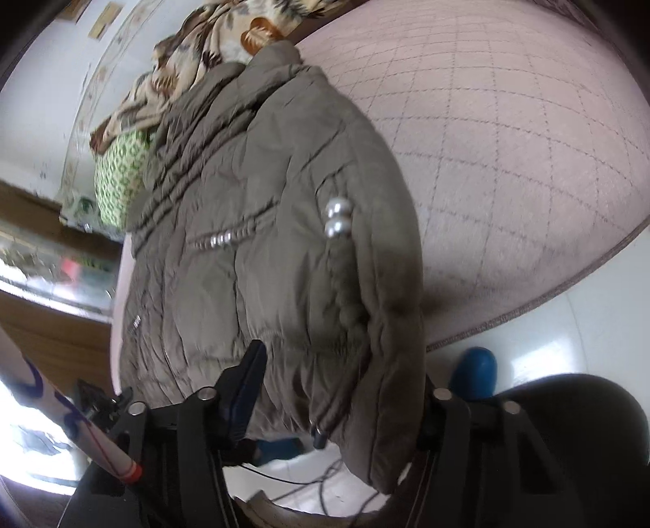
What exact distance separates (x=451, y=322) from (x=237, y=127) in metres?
0.306

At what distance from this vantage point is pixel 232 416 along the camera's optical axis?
67 mm

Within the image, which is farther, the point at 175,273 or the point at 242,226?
the point at 175,273

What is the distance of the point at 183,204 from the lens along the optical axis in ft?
0.944

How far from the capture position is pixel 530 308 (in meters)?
0.091

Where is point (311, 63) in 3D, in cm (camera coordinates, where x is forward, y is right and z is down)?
(27.7, -1.6, -33.0)

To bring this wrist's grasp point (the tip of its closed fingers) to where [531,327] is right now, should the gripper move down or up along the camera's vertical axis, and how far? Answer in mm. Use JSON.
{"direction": "down", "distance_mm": 66}

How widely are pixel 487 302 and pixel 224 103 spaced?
0.356m

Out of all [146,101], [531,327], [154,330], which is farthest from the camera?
[146,101]

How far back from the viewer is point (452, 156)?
0.119 m

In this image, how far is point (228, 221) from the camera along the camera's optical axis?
182 millimetres

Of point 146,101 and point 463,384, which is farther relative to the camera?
point 146,101

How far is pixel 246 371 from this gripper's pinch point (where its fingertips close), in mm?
53

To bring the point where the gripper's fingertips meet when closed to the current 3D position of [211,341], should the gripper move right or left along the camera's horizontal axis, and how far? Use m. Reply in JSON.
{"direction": "left", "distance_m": 0.084}

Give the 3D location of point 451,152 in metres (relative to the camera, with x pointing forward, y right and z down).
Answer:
(0.120, 0.077, -0.075)

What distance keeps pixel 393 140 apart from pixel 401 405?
0.157 metres

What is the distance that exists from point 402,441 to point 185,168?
1.312ft

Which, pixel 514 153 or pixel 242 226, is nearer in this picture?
pixel 514 153

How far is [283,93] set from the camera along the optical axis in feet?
0.613

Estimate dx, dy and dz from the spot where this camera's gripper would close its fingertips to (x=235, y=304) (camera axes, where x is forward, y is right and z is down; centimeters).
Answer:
(3.7, -6.1, -1.9)

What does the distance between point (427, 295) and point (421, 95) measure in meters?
0.153

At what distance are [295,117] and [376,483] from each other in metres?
0.218

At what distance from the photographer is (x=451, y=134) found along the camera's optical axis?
0.121 meters

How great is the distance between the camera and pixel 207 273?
0.615 ft

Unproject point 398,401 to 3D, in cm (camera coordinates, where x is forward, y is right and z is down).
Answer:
(7.1, 2.5, 4.0)

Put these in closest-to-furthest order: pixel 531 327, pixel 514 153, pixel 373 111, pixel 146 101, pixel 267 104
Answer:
pixel 514 153 < pixel 373 111 < pixel 267 104 < pixel 531 327 < pixel 146 101

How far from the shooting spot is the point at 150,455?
4.6cm
